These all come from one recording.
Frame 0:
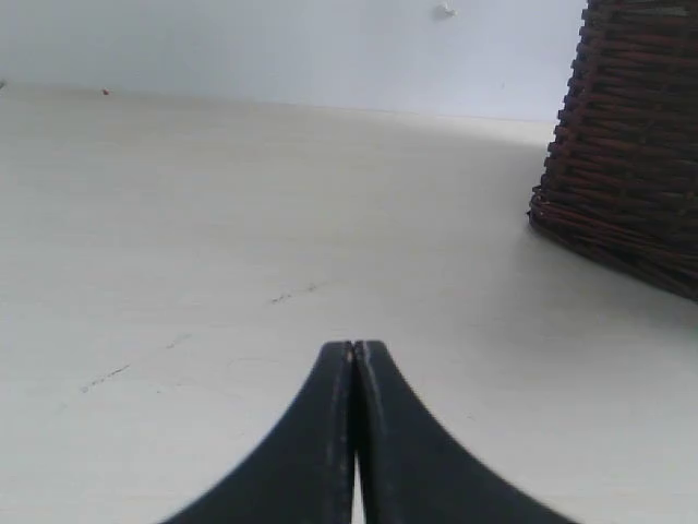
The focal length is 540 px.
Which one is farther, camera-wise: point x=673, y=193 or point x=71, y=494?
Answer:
point x=673, y=193
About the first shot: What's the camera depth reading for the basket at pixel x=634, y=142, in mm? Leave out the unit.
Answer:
420
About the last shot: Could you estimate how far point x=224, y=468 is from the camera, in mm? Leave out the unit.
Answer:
266
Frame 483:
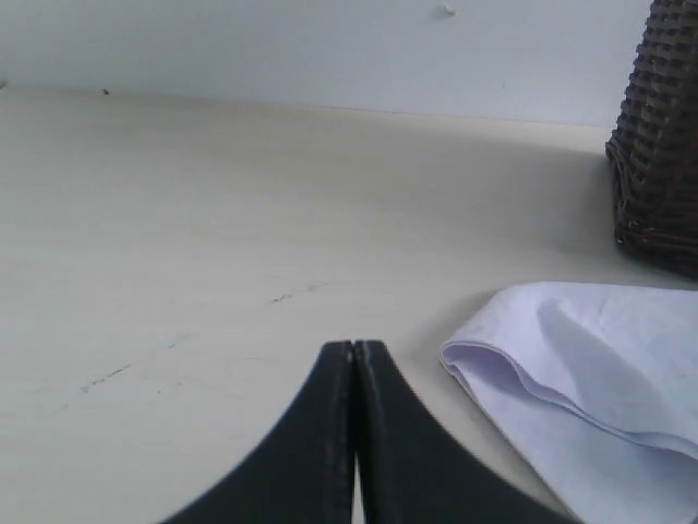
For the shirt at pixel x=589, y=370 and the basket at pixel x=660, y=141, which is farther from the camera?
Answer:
basket
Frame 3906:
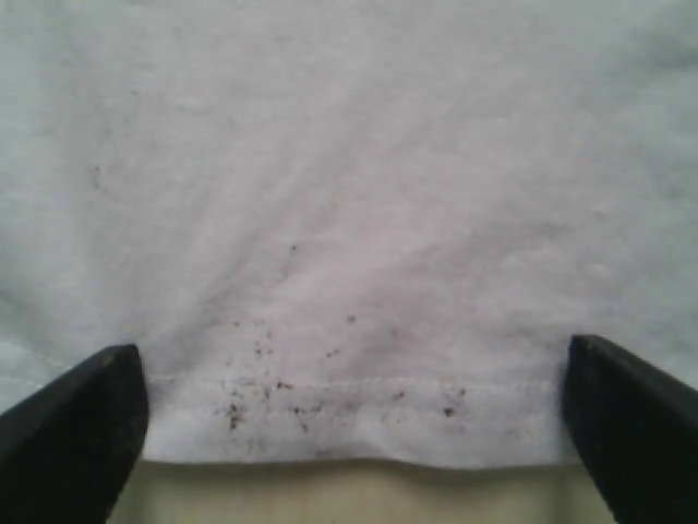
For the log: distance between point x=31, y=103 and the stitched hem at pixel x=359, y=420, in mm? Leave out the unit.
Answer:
97
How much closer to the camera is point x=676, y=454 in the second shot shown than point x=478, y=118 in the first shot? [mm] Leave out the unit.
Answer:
389
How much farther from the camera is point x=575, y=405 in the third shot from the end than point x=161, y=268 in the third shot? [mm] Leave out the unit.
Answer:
196
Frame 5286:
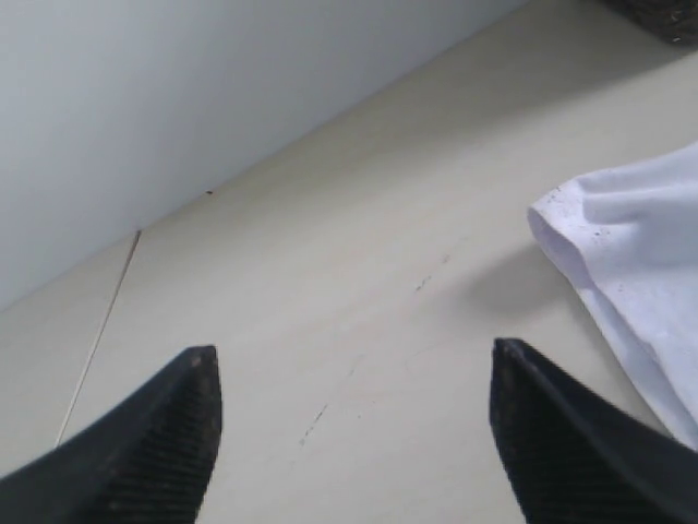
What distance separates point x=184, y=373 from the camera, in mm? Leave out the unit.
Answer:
100
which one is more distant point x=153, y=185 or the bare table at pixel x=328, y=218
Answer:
point x=153, y=185
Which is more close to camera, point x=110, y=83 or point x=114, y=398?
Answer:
point x=114, y=398
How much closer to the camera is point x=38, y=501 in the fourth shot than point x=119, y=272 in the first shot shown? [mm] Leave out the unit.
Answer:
312
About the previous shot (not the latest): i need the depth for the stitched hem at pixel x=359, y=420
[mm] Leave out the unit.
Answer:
120
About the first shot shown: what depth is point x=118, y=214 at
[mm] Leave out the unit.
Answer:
431
